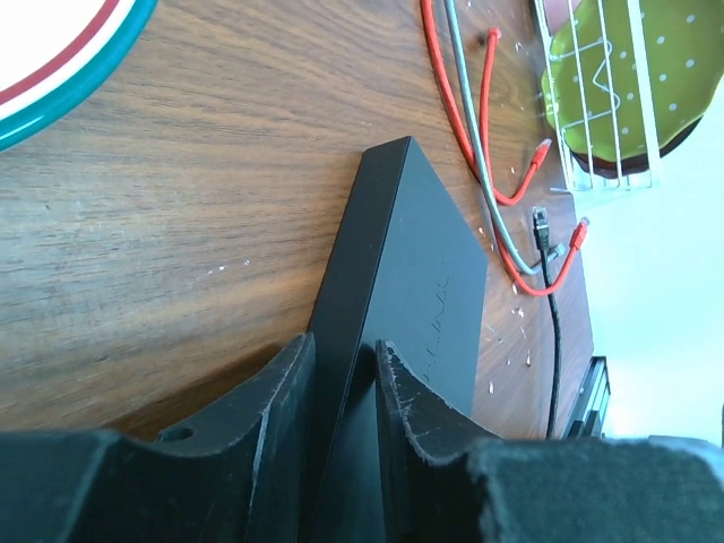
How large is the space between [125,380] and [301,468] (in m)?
0.050

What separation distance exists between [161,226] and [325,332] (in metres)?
0.063

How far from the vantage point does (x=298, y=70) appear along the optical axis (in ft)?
0.567

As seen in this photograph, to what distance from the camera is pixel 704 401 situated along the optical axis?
728 millimetres

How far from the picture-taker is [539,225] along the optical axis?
45.9 cm

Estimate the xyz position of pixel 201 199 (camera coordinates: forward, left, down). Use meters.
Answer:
(0.130, 0.050, -0.022)

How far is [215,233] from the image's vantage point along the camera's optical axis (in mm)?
133

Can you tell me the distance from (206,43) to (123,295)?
0.274 feet

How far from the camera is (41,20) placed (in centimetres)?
8.2

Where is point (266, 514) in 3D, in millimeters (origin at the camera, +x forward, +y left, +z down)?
(77, 18, 42)

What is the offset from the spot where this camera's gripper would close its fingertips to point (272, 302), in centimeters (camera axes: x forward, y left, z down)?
(0.1, 2.5, -1.5)

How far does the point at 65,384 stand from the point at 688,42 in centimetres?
59.4

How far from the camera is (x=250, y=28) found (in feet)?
0.505

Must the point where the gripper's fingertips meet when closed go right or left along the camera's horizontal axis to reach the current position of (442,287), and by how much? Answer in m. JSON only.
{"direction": "right", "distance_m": 0.043}

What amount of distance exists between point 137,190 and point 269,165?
51mm

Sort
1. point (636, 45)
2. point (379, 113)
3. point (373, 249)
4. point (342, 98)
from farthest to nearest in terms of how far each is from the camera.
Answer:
point (636, 45) → point (379, 113) → point (342, 98) → point (373, 249)

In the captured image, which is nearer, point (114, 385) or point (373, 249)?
point (114, 385)

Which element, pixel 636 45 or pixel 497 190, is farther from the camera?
pixel 636 45

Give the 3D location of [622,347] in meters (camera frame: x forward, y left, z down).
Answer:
(0.782, -0.453, 0.130)

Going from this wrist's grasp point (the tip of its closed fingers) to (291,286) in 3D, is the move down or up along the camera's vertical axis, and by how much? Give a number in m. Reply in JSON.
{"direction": "up", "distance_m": 0.020}

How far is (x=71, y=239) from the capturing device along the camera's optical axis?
0.327ft

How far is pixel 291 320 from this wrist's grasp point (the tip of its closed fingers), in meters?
0.022

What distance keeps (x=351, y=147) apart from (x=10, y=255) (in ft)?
0.450

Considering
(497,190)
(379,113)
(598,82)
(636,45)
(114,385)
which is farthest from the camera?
(598,82)

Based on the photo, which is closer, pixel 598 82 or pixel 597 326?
pixel 598 82

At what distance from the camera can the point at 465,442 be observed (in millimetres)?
69

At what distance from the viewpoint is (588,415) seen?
2.012 ft
